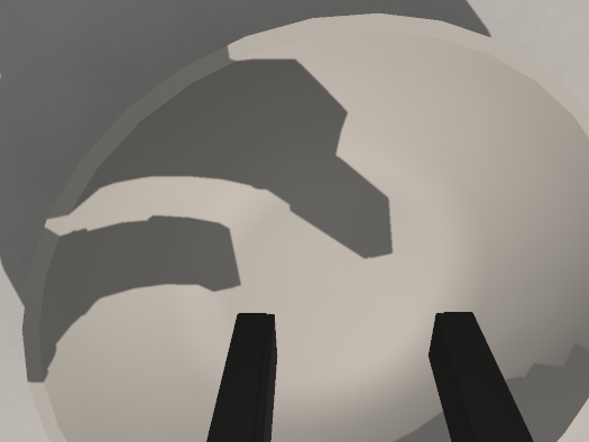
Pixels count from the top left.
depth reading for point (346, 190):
5.0 inches
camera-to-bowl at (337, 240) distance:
5.2 inches
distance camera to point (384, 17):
3.4 inches
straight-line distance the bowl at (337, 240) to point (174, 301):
1.9 inches
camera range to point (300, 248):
5.2 inches
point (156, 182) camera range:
4.1 inches
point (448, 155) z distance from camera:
4.8 inches
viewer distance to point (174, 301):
5.0 inches
